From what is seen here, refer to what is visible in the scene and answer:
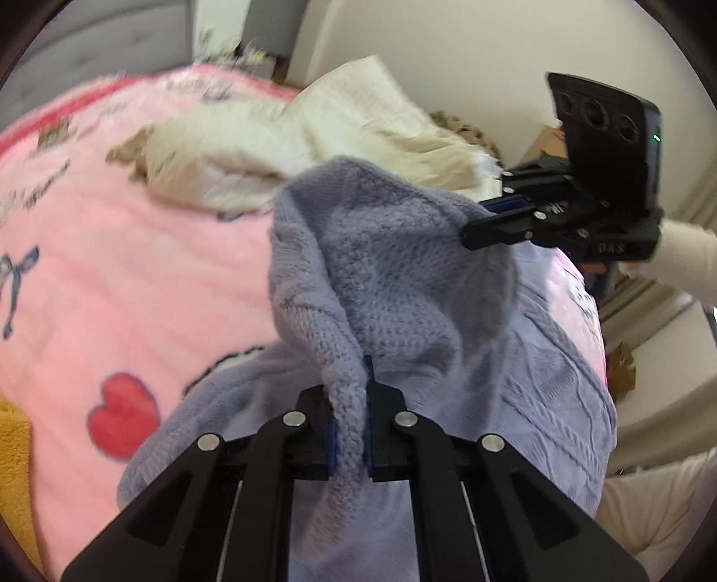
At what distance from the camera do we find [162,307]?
8.50 inches

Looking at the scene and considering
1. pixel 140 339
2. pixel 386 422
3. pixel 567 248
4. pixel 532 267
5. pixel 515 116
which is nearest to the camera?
pixel 386 422

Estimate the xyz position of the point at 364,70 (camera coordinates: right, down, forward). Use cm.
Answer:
(2.3, -47.9, 42.2)

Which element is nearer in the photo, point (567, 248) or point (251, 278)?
point (567, 248)

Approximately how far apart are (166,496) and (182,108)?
0.721 meters

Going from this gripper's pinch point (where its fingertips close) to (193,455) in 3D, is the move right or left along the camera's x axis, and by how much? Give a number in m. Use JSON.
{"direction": "left", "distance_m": 0.043}

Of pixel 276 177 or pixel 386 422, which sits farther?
pixel 276 177

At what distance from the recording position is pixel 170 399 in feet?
0.582

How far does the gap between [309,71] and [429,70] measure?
1.085 meters

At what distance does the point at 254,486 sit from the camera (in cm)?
5.1

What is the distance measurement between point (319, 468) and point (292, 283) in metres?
0.067

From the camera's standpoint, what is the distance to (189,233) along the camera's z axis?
268 millimetres

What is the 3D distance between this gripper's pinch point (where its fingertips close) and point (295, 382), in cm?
4.5

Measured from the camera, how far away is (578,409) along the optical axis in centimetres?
26.7

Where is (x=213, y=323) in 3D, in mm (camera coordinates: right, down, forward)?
(-127, 20, 227)

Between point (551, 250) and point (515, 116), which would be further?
point (515, 116)

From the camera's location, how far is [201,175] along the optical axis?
0.257 metres

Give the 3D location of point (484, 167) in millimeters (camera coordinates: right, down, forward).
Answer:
(202, -208, 358)

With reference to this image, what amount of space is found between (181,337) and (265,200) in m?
0.195

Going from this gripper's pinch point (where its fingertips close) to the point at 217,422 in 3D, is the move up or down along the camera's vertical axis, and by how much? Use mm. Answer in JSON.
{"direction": "down", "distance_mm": 35}

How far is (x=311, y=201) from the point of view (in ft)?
0.411

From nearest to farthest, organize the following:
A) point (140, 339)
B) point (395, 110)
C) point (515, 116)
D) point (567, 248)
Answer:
point (567, 248) → point (140, 339) → point (395, 110) → point (515, 116)

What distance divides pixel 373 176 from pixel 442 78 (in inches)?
83.51

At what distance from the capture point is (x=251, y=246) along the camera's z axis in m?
0.285

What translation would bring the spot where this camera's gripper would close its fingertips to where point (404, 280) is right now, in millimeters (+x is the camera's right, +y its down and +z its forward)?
(27, -46, 13)

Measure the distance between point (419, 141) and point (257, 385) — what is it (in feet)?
1.545

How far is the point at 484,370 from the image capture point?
0.782ft
